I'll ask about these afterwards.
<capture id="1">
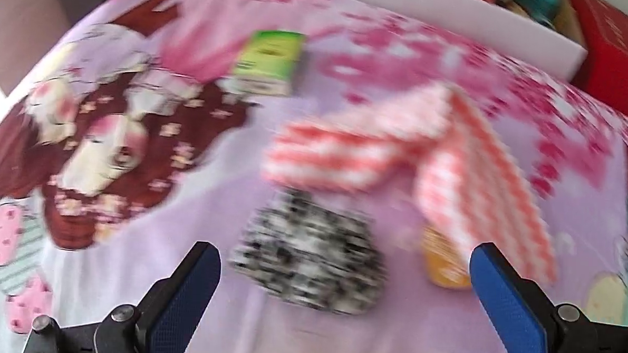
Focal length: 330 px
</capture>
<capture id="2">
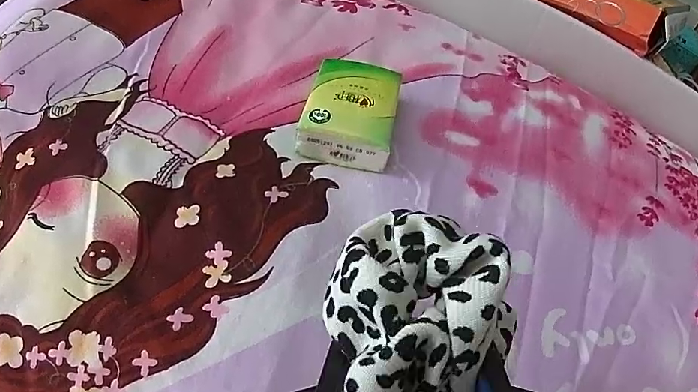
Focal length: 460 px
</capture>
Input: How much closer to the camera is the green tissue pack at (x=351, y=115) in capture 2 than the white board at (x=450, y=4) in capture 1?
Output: 4 in
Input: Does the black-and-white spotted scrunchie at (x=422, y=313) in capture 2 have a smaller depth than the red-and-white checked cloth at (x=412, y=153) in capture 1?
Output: Yep
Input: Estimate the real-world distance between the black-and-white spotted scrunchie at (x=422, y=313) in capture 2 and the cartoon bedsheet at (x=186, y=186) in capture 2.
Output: 6 in
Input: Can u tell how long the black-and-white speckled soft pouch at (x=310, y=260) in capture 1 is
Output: 3 in
